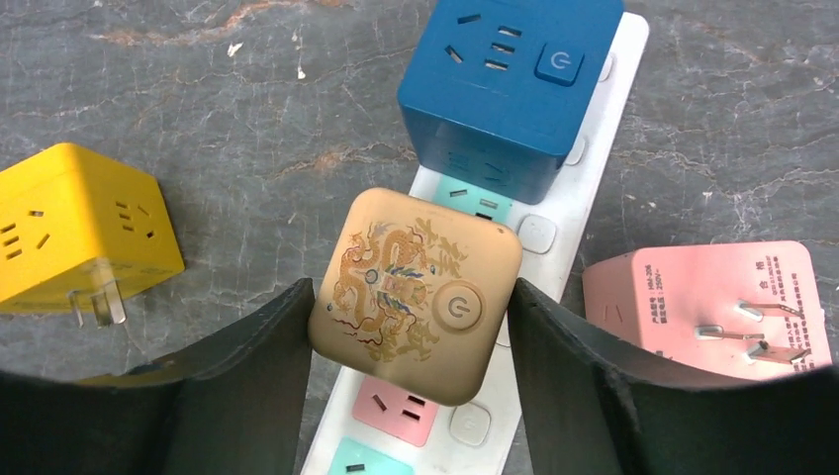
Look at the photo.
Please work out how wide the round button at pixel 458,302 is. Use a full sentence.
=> The round button at pixel 458,302 has a width of 1.5 centimetres.
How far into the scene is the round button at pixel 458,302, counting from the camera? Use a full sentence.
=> Measured from the camera, the round button at pixel 458,302 is 12.4 centimetres away.
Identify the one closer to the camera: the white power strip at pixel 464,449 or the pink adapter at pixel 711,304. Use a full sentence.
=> Between the white power strip at pixel 464,449 and the pink adapter at pixel 711,304, the one closer to the camera is the pink adapter.
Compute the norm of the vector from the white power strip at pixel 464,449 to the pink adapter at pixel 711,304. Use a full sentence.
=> Going straight from the white power strip at pixel 464,449 to the pink adapter at pixel 711,304 covers 10.7 centimetres.
